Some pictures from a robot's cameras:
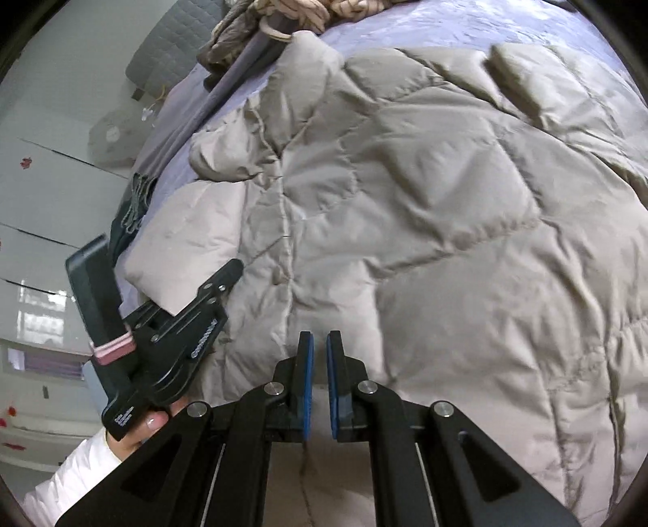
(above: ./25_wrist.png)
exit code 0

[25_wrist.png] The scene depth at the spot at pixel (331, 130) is 0.176 metres.
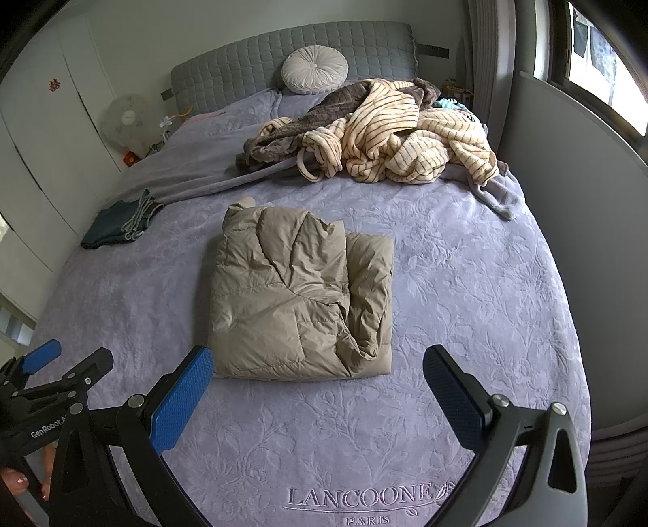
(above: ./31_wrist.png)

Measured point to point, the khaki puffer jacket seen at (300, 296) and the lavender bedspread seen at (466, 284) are 0.312 metres apart.
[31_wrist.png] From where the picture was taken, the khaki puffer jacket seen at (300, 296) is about 0.347 metres away.
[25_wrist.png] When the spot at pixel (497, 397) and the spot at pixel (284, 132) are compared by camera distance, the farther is the spot at pixel (284, 132).
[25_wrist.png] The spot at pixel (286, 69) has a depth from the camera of 0.174 metres.
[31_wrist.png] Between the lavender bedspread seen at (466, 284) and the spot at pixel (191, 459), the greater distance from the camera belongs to the lavender bedspread seen at (466, 284).
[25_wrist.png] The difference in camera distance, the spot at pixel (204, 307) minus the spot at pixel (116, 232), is -0.507 metres.
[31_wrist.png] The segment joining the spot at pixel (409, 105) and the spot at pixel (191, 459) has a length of 0.958 metres.
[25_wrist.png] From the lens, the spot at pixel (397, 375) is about 0.103 metres away.
